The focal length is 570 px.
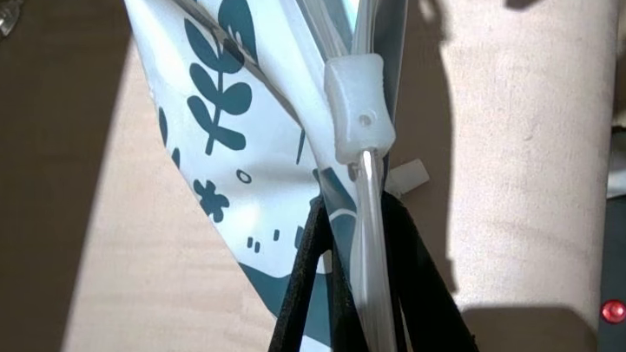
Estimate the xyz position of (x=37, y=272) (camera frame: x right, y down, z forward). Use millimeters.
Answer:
(-124, 44, 249)

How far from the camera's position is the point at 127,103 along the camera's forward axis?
0.26 metres

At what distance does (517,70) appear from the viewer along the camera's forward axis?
0.721 ft

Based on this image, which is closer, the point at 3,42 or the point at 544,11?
the point at 544,11

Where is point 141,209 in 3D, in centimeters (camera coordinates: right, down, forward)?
(-7.5, 1.5, 24.5)

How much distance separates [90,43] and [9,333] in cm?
14.1

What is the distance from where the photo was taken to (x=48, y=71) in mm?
279

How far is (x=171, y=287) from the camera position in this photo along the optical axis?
231 mm

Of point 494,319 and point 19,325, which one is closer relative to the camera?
point 494,319

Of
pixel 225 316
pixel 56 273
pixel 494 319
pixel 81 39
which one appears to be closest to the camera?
pixel 494 319

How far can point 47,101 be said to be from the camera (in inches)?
10.81

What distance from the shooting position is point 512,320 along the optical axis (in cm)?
19.6

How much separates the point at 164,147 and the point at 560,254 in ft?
0.55

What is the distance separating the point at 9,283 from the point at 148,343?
0.255 feet

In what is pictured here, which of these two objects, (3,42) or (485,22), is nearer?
(485,22)

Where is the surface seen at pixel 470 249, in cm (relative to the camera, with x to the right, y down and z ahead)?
(5.7, 2.7, 20.5)

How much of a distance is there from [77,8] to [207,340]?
179 mm

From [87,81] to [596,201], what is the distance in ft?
0.75

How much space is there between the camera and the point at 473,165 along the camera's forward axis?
0.701ft

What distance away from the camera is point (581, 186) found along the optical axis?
208mm

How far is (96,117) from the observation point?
0.867ft

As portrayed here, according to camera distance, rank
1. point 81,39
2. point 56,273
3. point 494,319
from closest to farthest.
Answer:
point 494,319 < point 56,273 < point 81,39

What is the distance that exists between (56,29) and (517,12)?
0.22 meters
